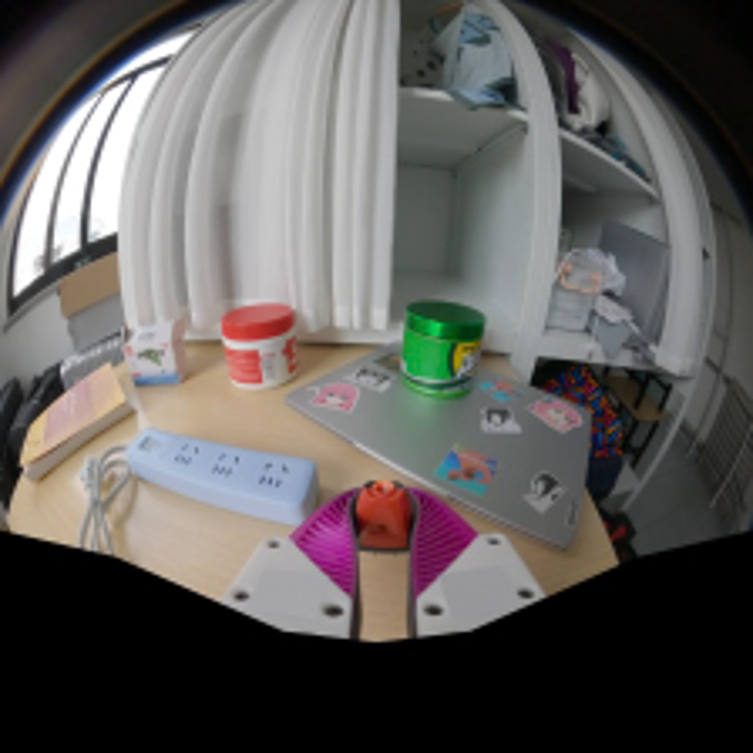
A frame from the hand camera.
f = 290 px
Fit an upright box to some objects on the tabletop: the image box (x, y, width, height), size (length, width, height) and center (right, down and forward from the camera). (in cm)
1. white power strip: [128, 430, 191, 94], [18.7, 4.6, 3.3], [-13.5, 8.3, 20.1] cm

